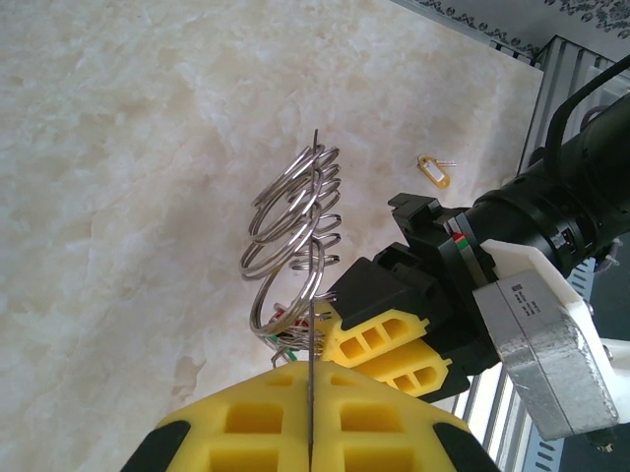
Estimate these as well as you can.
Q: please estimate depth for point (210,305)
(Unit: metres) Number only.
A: 0.419
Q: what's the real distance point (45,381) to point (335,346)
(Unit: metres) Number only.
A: 0.344
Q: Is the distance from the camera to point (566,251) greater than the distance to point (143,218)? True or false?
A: false
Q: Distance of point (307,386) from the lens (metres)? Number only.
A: 0.077
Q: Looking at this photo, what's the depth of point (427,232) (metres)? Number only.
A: 0.182
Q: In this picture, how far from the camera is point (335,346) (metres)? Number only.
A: 0.184
